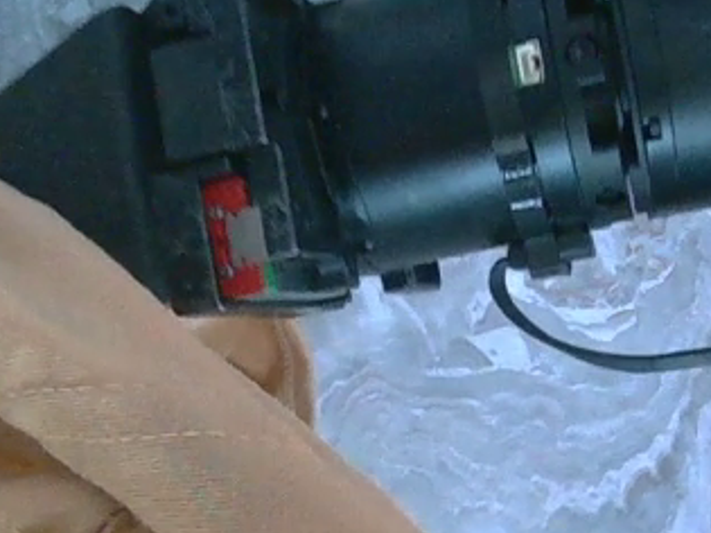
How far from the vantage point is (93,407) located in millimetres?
121

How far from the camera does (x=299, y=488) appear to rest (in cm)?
10.9

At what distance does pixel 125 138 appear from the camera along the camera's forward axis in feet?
0.528

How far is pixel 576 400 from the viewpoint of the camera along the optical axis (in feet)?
1.297

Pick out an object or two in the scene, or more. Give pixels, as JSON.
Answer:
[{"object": "tan cloth", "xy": [3, 452]}]

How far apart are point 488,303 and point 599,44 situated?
0.233m

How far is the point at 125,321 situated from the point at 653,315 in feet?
1.232

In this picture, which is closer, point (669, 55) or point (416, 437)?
point (669, 55)

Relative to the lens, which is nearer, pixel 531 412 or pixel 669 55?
pixel 669 55

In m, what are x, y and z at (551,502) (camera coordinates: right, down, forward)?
(0.084, 0.101, 0.366)

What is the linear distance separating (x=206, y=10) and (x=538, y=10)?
2.19 inches

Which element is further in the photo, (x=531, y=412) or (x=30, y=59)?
(x=531, y=412)

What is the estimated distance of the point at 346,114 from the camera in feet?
0.546

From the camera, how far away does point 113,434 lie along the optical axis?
12.0 centimetres

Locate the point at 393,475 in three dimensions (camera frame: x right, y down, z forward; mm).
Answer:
(14, 77, 322)

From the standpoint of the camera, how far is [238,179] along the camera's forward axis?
15.2 centimetres

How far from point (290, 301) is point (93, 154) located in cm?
4.3

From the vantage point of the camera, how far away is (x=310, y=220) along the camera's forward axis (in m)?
0.157
